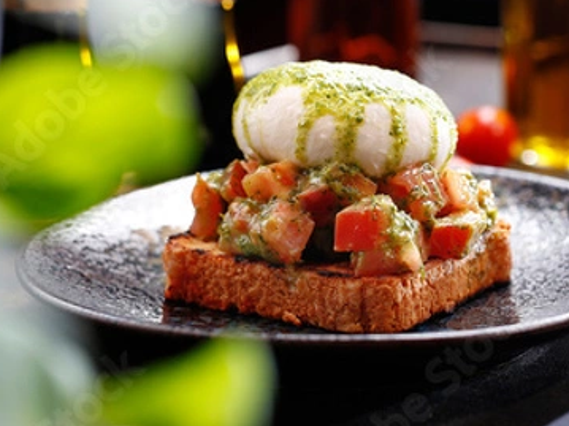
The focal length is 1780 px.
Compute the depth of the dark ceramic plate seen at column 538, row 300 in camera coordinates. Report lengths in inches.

25.4 in

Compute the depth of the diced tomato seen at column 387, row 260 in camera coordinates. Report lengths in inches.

23.8 in

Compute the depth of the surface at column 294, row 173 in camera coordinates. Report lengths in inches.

25.1 in

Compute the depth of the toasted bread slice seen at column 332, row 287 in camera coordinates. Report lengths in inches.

23.9 in

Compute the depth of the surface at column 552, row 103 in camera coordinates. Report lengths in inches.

36.5 in

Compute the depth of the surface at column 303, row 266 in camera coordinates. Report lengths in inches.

24.4 in

